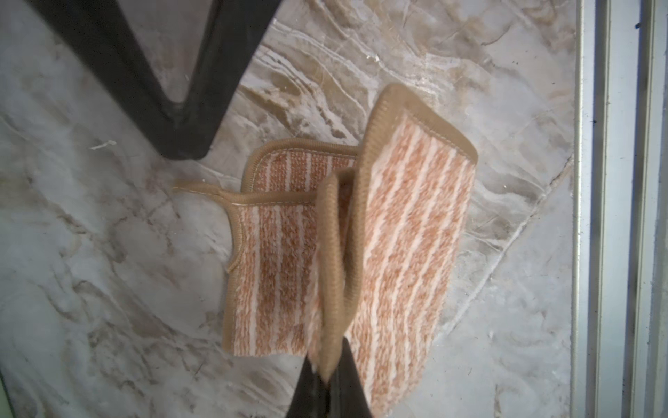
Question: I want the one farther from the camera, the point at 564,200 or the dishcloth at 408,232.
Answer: the point at 564,200

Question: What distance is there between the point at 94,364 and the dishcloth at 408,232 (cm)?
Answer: roughly 22.4 cm

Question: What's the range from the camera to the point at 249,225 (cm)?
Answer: roughly 14.7 cm

